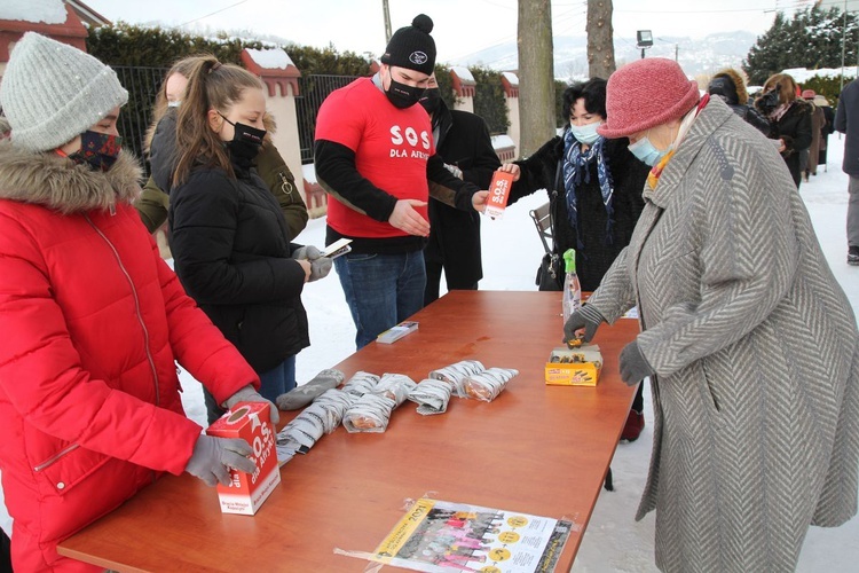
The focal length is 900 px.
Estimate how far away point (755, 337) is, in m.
1.869
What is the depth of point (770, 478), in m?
1.912
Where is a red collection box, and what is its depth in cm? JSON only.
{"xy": [262, 456], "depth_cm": 176.2}
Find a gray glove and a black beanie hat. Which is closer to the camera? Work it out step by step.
Gray glove: at (219, 458), depth ≈ 168.7 cm
Black beanie hat: at (412, 46), depth ≈ 290.8 cm
Compare the depths: 168.7 < 290.8
Closer to the camera: gray glove
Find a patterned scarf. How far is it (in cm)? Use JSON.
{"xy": [584, 175], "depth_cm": 297.6}
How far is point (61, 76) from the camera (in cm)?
173.3
